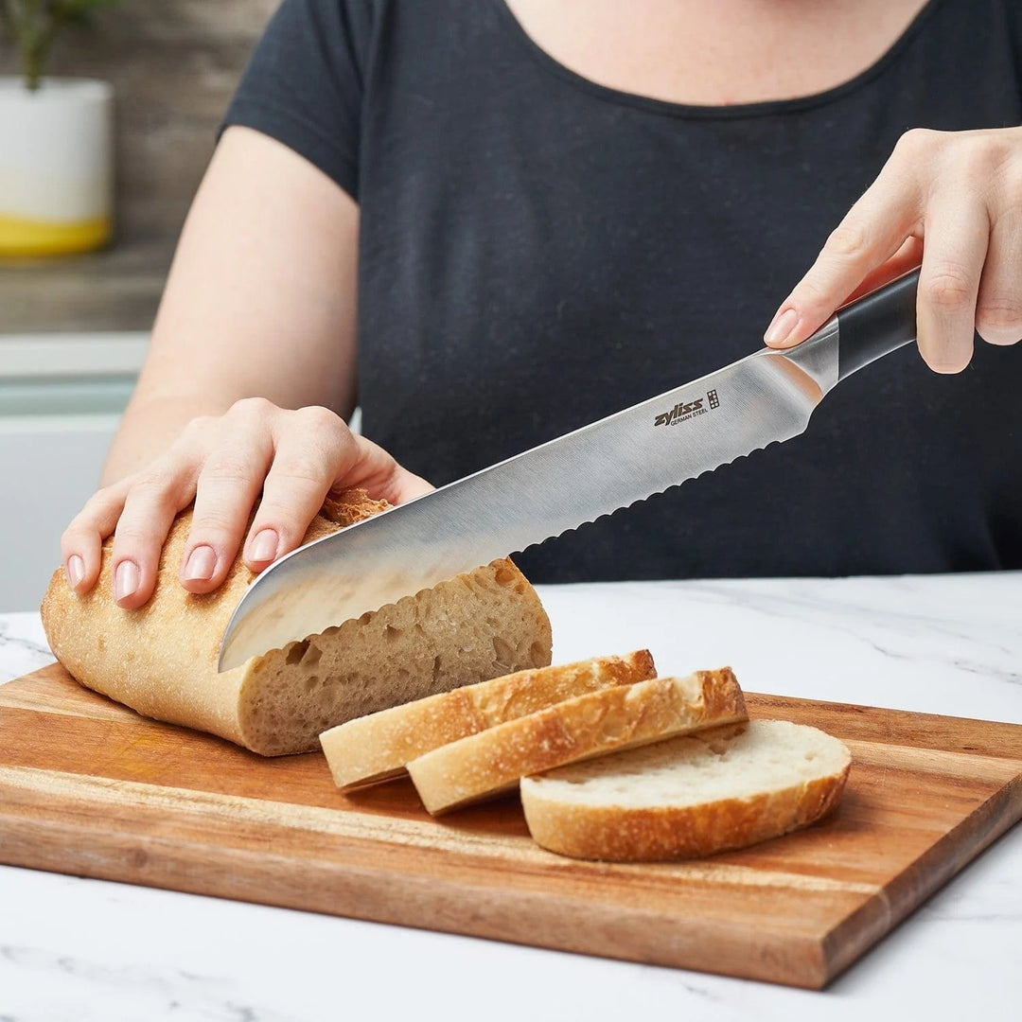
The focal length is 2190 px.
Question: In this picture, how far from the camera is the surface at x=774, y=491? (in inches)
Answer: 34.4

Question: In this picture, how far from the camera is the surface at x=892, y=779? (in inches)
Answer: 23.9

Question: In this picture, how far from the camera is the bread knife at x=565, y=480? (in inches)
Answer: 25.6

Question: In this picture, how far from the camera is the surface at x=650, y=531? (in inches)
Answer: 34.7

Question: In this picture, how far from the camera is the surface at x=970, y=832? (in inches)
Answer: 22.6

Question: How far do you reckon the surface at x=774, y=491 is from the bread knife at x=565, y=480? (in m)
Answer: 0.239

